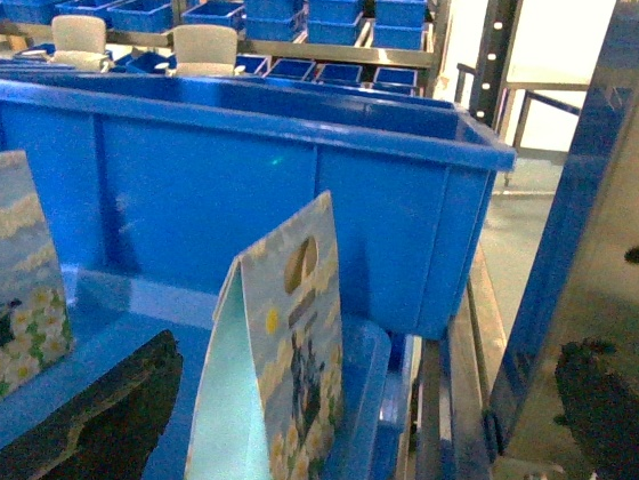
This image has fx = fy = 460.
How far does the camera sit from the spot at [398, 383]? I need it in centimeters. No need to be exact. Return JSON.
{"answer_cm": 35}
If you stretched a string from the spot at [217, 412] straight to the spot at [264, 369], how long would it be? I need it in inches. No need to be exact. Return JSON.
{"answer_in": 1}
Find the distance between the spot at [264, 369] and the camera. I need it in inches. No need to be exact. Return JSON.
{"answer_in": 8}
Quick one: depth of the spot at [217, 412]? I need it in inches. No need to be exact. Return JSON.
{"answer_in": 8}
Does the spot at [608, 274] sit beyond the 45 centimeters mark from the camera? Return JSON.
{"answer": false}
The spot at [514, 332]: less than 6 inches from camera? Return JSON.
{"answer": false}
